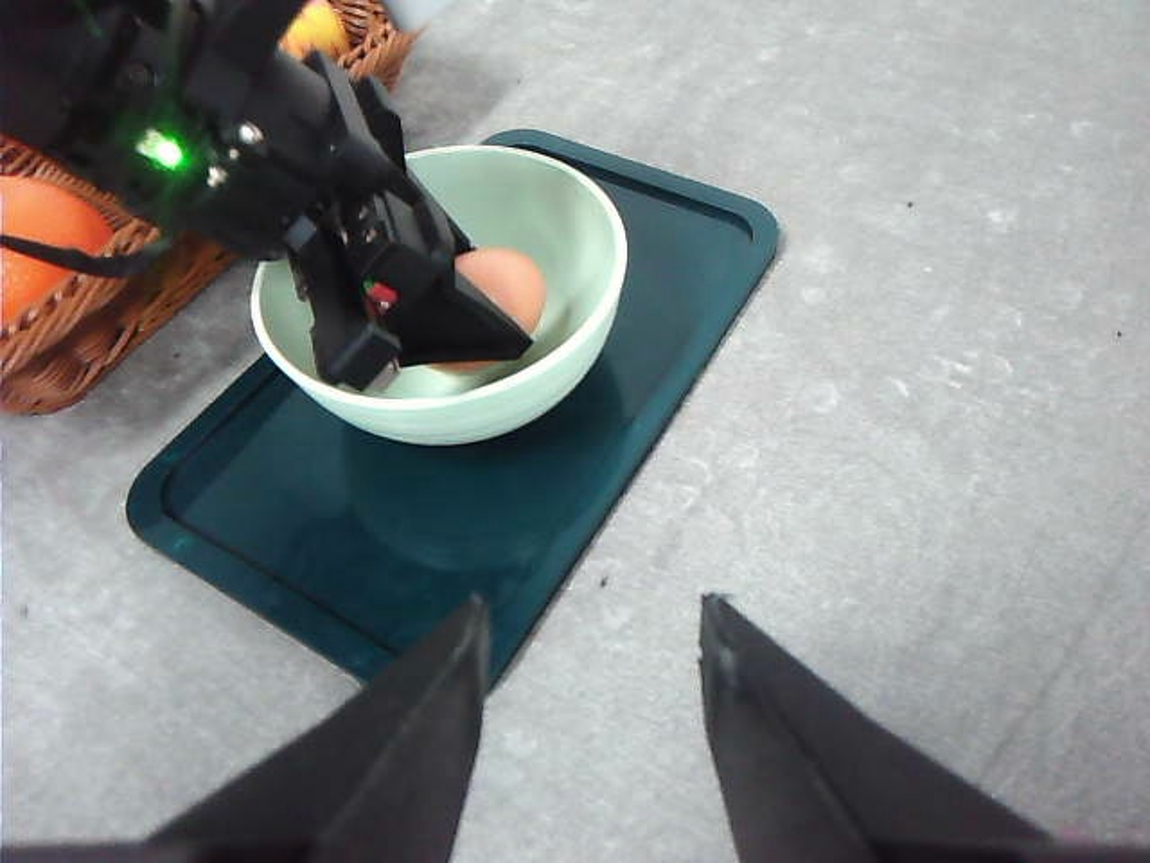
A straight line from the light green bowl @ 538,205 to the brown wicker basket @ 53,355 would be 0.194 m long.
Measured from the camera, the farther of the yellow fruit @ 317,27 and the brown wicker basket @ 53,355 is the yellow fruit.
